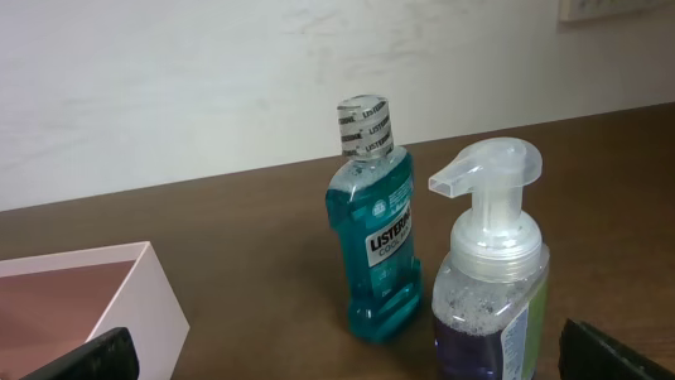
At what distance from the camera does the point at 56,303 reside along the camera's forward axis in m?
0.328

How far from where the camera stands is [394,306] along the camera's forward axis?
0.299m

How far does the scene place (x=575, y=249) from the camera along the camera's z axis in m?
0.366

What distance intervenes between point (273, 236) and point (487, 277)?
30.7 centimetres

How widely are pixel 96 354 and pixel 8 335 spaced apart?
0.376m

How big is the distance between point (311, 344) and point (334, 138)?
0.364m

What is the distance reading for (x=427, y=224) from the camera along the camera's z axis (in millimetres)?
437

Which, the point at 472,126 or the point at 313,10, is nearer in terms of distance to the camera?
the point at 313,10

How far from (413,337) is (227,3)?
460 mm

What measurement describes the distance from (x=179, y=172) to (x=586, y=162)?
1.851ft

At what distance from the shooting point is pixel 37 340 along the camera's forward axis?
1.153 ft

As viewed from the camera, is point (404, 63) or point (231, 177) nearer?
point (404, 63)

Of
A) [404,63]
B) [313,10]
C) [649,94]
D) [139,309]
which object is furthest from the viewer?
[649,94]

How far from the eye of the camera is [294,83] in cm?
58.0

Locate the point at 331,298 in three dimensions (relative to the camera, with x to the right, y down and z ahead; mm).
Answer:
(-6, 95, 357)

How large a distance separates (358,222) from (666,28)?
59.9 centimetres

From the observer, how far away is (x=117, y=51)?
0.547 m

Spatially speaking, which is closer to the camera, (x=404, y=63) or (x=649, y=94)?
(x=404, y=63)

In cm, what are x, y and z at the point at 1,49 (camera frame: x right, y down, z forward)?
(-44.7, -18.6, 53.8)

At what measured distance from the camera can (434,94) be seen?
0.599 m

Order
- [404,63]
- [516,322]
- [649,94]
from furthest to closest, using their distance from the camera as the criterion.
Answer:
1. [649,94]
2. [404,63]
3. [516,322]

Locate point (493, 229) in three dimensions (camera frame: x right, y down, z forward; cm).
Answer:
(7.1, 1.8, 18.6)

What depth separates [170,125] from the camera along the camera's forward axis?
0.597m
